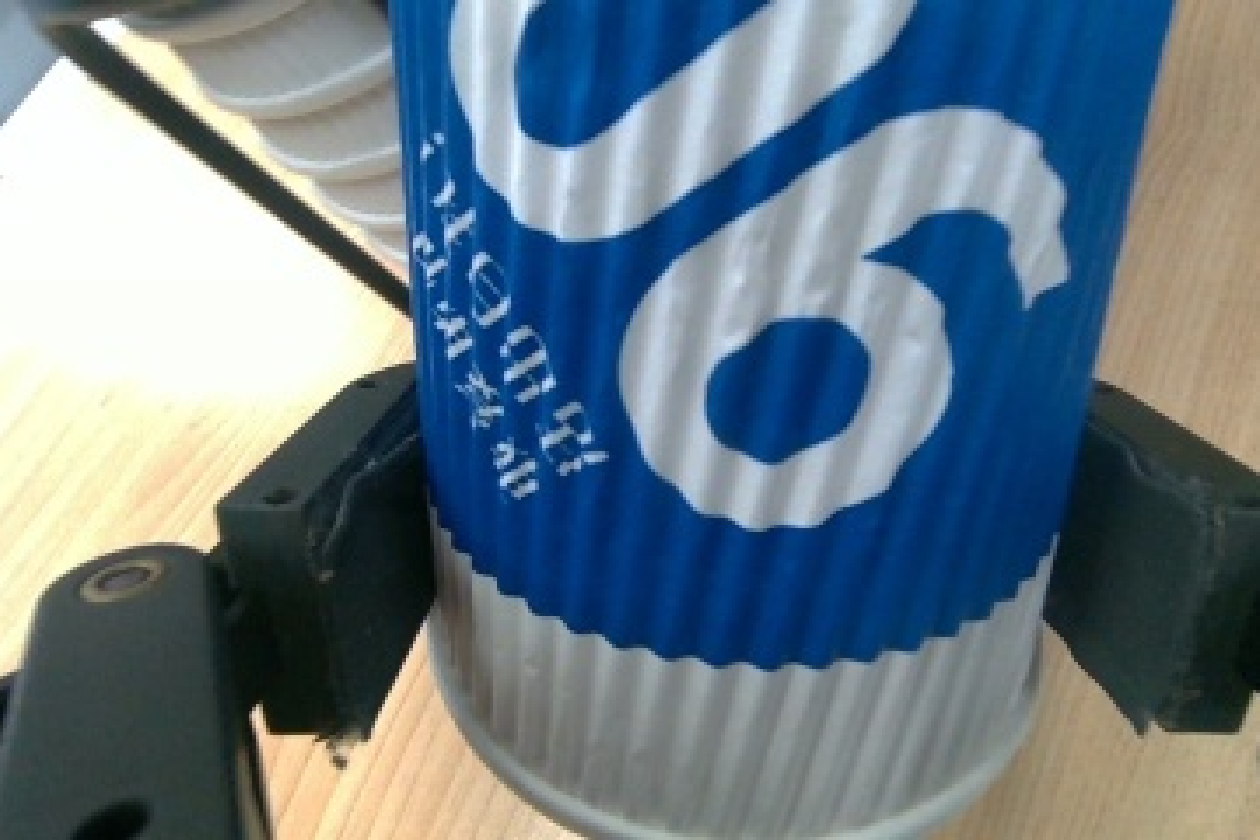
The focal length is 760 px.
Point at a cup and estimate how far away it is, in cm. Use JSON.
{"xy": [761, 351], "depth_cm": 5.6}
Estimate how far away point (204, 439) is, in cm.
25.1
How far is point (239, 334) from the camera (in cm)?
26.7
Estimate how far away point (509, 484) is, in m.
0.07
